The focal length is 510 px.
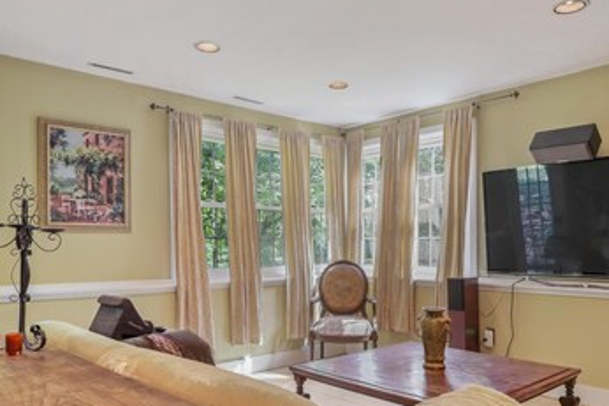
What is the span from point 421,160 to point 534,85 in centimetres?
119

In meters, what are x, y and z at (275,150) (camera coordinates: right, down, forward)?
(-0.28, -0.50, 5.01)

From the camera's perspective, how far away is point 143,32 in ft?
10.2

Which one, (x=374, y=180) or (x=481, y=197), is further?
(x=374, y=180)

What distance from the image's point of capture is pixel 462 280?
12.9 feet

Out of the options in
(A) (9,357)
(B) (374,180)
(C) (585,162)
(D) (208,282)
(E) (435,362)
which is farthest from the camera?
(B) (374,180)

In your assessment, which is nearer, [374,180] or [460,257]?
[460,257]

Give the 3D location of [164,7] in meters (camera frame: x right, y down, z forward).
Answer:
(-0.74, -1.02, 2.79)

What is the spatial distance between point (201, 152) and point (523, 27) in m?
2.65

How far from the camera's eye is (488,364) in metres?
2.71

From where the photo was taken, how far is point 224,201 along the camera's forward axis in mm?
4580

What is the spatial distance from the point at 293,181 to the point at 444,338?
104 inches

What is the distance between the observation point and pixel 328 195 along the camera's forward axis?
5292 millimetres

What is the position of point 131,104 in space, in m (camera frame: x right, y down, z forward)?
(-1.36, -0.76, 4.10)

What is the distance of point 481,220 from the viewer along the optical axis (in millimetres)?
4306

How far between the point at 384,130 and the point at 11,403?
429 cm

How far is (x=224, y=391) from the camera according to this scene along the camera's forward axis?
3.57 ft

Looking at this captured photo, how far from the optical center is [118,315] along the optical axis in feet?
7.63

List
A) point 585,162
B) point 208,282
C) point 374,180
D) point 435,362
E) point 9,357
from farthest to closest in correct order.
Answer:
point 374,180 → point 208,282 → point 585,162 → point 435,362 → point 9,357

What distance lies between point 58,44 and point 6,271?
1548 mm

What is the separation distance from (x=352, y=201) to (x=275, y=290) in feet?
4.11

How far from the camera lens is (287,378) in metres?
4.29

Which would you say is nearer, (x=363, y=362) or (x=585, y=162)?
(x=363, y=362)
